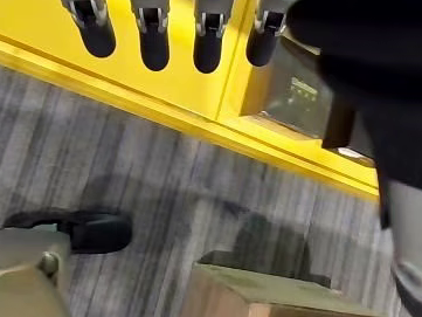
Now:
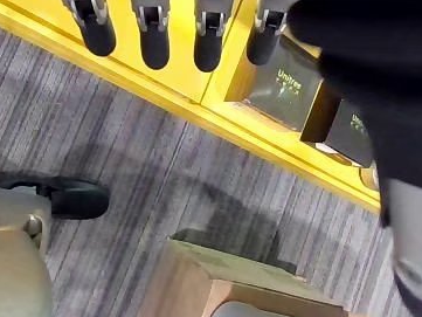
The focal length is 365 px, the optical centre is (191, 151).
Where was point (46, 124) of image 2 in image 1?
[61, 159]
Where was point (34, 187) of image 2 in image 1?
[55, 224]
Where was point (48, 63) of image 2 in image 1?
[58, 99]
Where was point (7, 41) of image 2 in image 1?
[16, 81]
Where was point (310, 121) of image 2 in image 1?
[330, 126]
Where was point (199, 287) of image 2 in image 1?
[235, 313]
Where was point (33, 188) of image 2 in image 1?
[53, 225]
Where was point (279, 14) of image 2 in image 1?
on the gripper
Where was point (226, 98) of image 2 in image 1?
[241, 113]
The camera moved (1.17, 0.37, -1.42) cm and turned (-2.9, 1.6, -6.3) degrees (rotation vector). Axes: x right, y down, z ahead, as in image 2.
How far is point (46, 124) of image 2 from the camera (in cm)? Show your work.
Same point in image 1: (61, 159)
Lens distortion: small
Corrected for the turn = (61, 159) rotated by (2.9, -1.6, 6.3) degrees = (50, 125)
Parallax in x = 50 - 46 = 4 px, too small to triangulate
Estimated depth ≈ 57.8 cm
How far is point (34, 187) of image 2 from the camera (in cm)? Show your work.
Same point in image 1: (55, 224)
Lens distortion: small
Corrected for the turn = (55, 224) rotated by (2.9, -1.6, 6.3) degrees = (38, 190)
Parallax in x = 38 - 34 = 4 px, too small to triangulate
Estimated depth ≈ 57.1 cm
